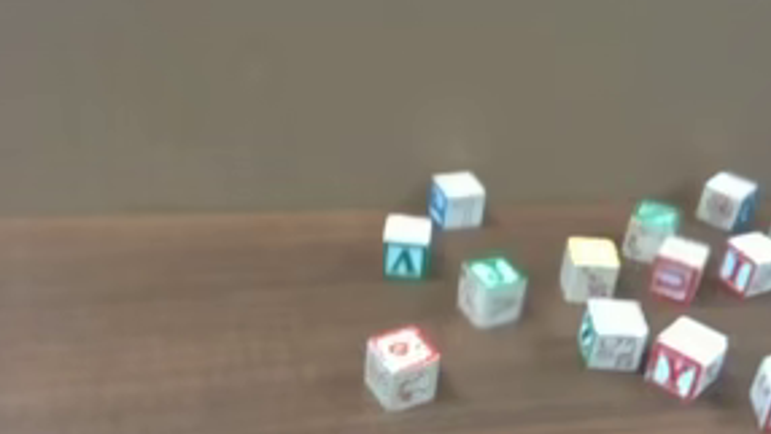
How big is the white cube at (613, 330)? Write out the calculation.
Real span ≈ 4.1 cm
Edge pixels: (613, 300), (613, 370)
Apparent span = 370 - 300 = 70 px
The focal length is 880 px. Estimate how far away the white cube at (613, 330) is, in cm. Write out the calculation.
Distance = focal length × real span / apparent span = 880 × 4.1 / 70 = 51.5 cm
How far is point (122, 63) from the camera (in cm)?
56.8
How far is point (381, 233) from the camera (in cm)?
62.6
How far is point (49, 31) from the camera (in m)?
0.549
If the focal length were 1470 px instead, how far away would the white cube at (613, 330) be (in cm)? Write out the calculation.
Distance = focal length × real span / apparent span = 1470 × 4.1 / 70 = 86.1 cm
